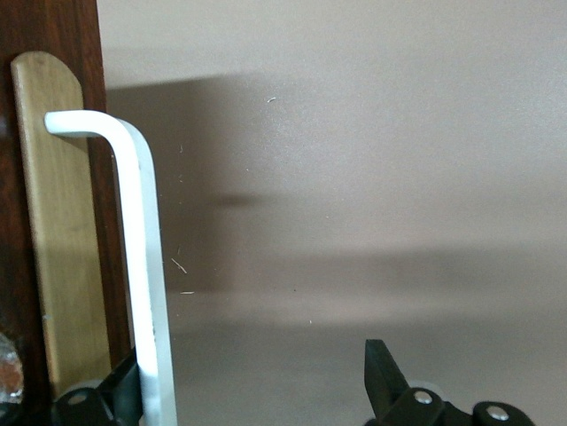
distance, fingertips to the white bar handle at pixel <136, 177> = 9.9 centimeters
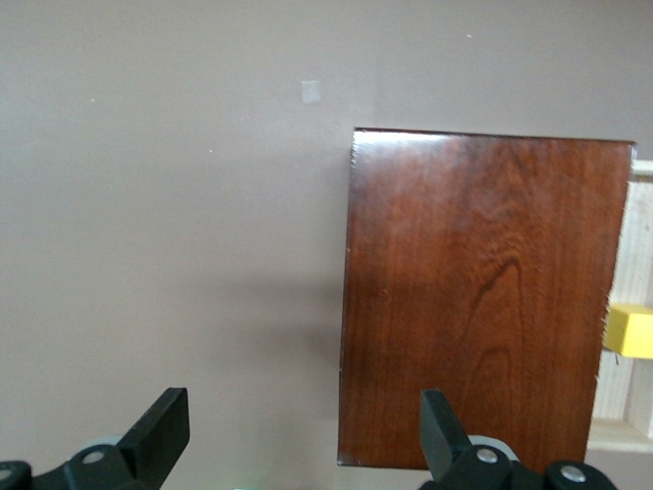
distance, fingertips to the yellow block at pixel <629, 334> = 42.0 centimeters
